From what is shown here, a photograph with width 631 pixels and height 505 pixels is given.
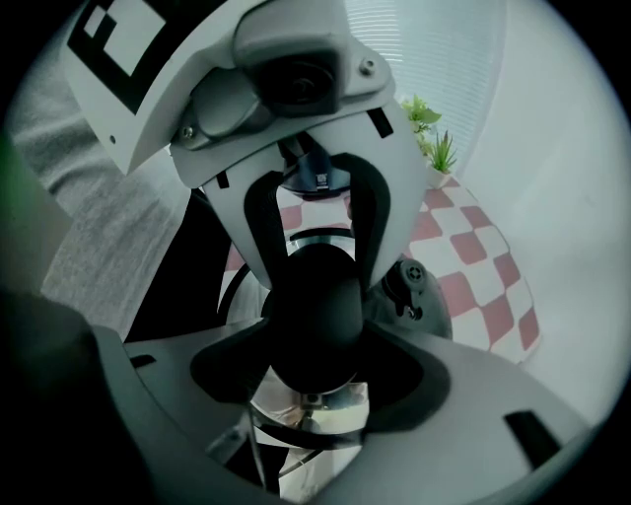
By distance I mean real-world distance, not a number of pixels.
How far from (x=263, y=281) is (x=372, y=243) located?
0.284ft

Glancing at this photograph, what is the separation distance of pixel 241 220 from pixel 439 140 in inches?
17.05

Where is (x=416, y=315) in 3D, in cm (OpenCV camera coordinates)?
(7.4, 4.8, 9.4)

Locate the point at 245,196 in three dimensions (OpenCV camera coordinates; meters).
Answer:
(-0.043, -0.032, 0.082)

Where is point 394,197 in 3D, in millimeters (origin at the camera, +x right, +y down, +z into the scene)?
(43, -29, 75)

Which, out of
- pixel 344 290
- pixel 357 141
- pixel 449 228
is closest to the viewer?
pixel 357 141

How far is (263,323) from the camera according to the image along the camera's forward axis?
78 millimetres

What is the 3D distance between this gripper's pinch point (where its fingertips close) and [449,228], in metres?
0.305

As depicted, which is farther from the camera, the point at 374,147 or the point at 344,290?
the point at 344,290

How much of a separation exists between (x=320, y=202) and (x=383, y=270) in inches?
8.97

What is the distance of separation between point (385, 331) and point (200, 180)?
0.442ft

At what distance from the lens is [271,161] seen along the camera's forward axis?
0.071m

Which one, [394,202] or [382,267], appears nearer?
[394,202]

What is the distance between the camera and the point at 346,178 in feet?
0.858

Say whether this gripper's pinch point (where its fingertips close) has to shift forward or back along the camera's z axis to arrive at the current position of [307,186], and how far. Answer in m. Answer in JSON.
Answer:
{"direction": "forward", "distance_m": 0.159}

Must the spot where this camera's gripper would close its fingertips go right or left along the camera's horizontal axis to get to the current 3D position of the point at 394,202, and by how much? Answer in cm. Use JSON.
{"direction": "right", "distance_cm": 5.1}

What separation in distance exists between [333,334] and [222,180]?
0.113 meters

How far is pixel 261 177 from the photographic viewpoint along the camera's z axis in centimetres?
7.6

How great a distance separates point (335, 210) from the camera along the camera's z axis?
281 millimetres

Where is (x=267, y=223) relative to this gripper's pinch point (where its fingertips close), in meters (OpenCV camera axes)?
(-0.030, -0.073, 0.001)

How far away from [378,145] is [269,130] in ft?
0.177

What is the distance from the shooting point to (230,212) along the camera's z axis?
88 millimetres

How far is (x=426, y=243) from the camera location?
223 mm

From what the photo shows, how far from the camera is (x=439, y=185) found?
282 mm

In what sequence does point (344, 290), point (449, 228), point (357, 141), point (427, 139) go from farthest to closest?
point (427, 139) → point (449, 228) → point (344, 290) → point (357, 141)

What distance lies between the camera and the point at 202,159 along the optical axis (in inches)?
2.60
